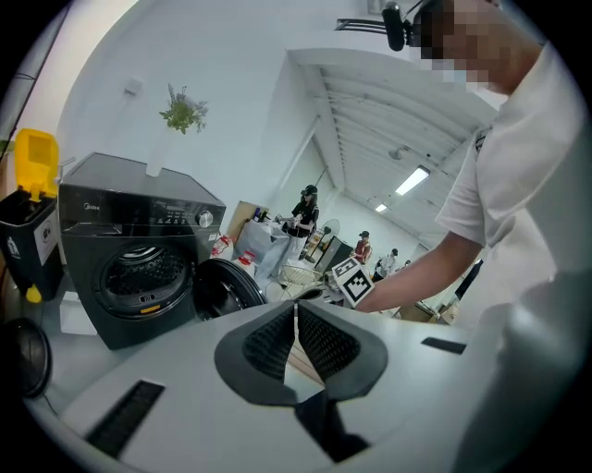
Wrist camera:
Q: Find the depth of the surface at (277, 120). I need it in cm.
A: 132.9cm
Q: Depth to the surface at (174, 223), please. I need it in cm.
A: 38.7cm
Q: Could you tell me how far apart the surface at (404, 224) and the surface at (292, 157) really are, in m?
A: 5.162m
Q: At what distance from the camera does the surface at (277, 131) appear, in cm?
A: 144.7cm
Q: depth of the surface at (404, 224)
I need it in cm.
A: 469.8cm
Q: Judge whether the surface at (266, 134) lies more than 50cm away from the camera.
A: yep
